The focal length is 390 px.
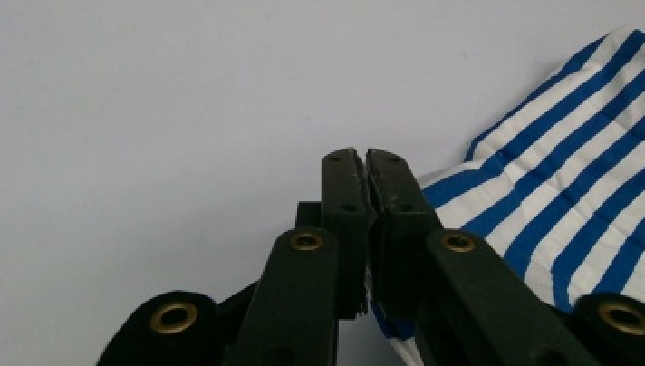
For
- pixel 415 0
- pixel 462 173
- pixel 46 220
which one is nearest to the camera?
pixel 46 220

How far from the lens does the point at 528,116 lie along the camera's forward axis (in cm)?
22.4

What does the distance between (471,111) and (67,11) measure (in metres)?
0.244

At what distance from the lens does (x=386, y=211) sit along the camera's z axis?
8.2 cm

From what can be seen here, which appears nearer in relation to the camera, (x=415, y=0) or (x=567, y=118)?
(x=567, y=118)

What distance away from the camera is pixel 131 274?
16.2 cm

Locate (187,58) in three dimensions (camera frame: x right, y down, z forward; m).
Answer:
(-0.076, -0.070, 0.225)

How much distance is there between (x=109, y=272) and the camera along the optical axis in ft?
0.528

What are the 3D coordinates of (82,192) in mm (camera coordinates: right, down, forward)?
(-106, 4, 176)

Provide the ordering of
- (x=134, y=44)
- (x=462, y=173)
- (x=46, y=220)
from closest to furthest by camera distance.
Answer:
(x=46, y=220) → (x=462, y=173) → (x=134, y=44)

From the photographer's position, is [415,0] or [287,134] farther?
[415,0]

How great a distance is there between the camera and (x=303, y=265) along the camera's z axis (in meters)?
0.068

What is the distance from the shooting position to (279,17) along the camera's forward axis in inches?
9.97

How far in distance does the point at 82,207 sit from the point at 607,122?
0.281 metres

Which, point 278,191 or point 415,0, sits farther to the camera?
point 415,0

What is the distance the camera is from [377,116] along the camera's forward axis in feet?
0.732

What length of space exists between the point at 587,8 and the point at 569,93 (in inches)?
5.07

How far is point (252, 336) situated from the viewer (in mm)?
54

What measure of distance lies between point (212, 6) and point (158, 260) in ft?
0.547

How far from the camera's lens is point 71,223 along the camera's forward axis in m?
0.169

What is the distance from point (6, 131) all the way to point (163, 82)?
74 millimetres

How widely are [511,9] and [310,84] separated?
179 millimetres

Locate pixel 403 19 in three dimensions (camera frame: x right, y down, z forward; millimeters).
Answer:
(56, -113, 270)
